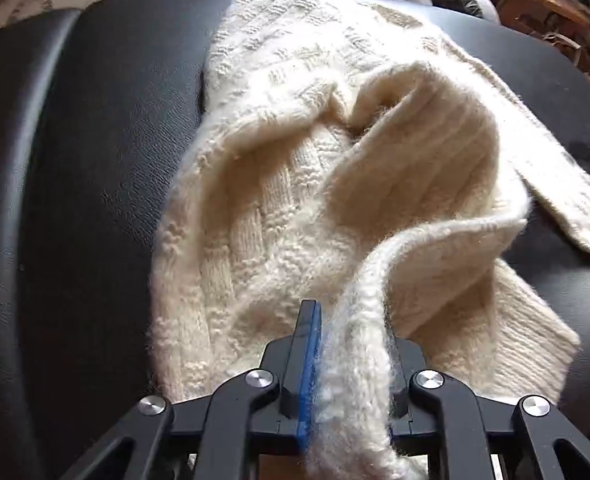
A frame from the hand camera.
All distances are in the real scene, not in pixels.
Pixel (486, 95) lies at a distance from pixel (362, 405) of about 34.9 centimeters.
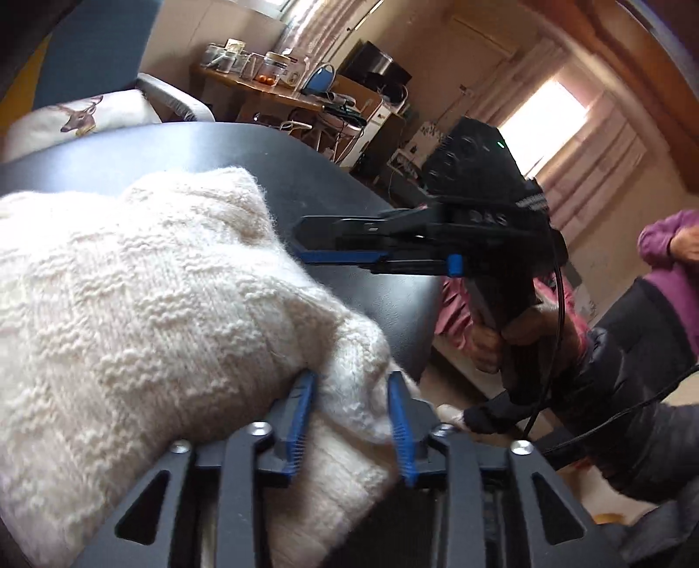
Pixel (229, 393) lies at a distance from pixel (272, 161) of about 45.2 centimeters.
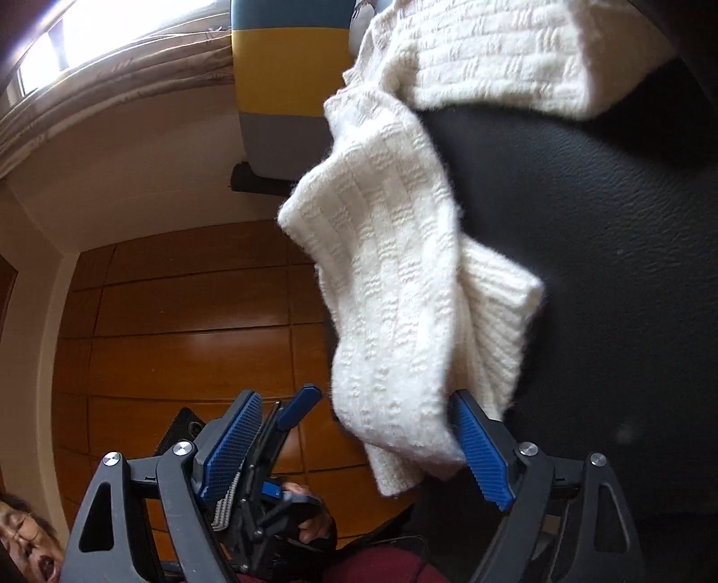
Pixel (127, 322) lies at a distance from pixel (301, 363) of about 111.3 centimeters.
